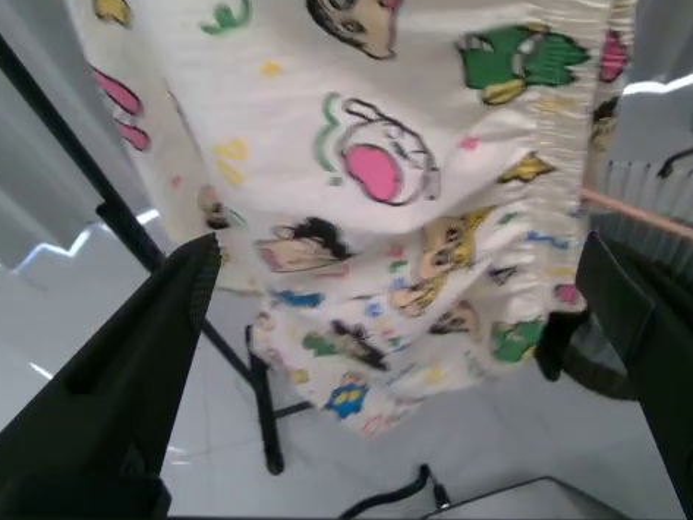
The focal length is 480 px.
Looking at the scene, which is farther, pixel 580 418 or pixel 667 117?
pixel 667 117

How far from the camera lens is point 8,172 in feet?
4.186

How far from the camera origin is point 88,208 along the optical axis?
1474 millimetres

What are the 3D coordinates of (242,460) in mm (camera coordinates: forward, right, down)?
(1168, -252, 490)

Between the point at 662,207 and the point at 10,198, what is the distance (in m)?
1.639

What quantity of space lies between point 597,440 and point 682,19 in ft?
3.648

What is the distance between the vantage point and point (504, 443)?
3.649 ft

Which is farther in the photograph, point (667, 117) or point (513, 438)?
point (667, 117)

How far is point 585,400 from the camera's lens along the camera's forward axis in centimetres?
113.9

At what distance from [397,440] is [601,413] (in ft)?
1.613

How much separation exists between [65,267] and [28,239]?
0.129m

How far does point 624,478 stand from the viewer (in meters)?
1.038

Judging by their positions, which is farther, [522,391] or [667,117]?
[667,117]

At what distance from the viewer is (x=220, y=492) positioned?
1131mm

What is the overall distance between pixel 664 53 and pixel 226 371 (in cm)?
151.8

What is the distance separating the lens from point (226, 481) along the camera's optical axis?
1.145 metres

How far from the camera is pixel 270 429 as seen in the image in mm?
1180

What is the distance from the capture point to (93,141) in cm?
123.8

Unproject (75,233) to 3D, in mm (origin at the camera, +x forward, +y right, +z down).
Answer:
(1540, -861, -84)

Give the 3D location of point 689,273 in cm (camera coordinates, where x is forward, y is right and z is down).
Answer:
(108.0, 79.7, 3.1)

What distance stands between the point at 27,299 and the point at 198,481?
0.820 meters
